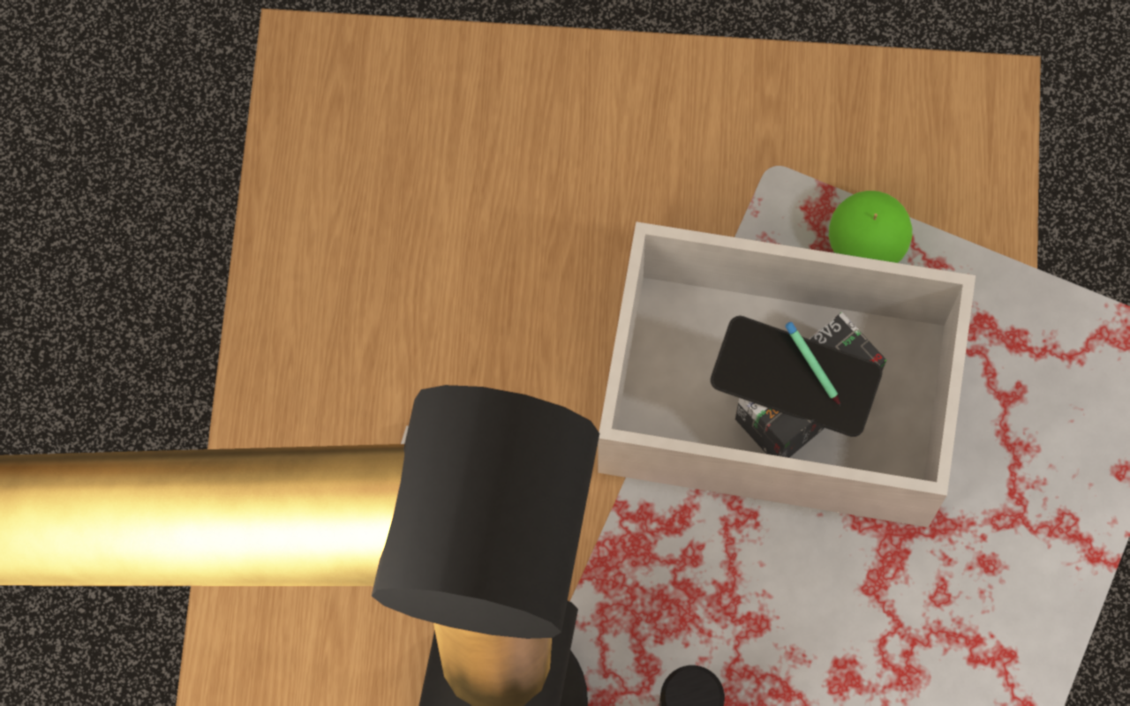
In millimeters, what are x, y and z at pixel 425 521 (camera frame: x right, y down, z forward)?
(-78, 93, 1307)

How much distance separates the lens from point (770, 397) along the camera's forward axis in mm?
2055

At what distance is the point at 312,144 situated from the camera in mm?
2228

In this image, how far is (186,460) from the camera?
4.667 ft

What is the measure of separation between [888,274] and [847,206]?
10.4cm

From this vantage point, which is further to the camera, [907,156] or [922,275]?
[907,156]

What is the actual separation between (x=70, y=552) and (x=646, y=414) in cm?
79.7

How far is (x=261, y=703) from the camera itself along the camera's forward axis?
207.1 centimetres

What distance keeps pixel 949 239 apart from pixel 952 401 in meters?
0.227

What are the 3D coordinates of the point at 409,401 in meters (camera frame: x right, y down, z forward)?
(-0.142, 0.044, 2.151)

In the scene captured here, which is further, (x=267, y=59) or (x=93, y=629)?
(x=93, y=629)

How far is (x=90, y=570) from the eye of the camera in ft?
4.739

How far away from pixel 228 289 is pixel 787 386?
53.1 centimetres

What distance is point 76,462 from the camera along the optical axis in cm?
146.0

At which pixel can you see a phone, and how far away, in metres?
(790, 379), 2.057 metres

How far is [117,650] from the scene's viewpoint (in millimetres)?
2803

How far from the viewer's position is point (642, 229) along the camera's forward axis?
6.787ft
